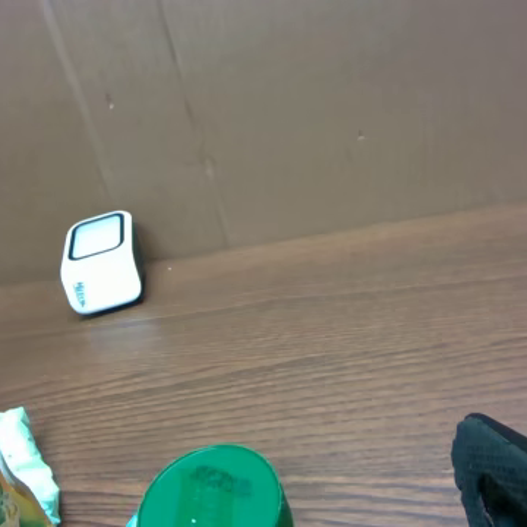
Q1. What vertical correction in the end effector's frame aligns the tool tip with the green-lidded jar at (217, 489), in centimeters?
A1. For the arm to point straight at the green-lidded jar at (217, 489), its up/down shift in gripper coordinates is 10.8 cm down.

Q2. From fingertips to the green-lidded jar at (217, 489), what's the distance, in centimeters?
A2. The separation between the fingertips and the green-lidded jar at (217, 489) measures 13.2 cm.

